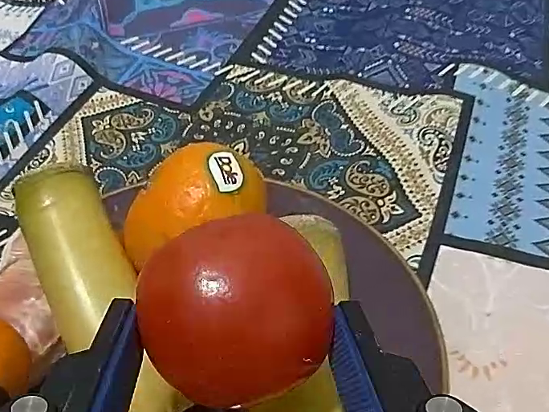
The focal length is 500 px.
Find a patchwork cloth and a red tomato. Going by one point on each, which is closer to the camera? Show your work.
Patchwork cloth: at (457, 76), depth ~ 28.1 cm
Red tomato: at (234, 298), depth ~ 10.4 cm
Compare the depths: 10.4 < 28.1
Closer to the camera: red tomato
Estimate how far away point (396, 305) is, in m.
0.182
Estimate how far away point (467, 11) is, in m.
0.317
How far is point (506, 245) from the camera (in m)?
0.206
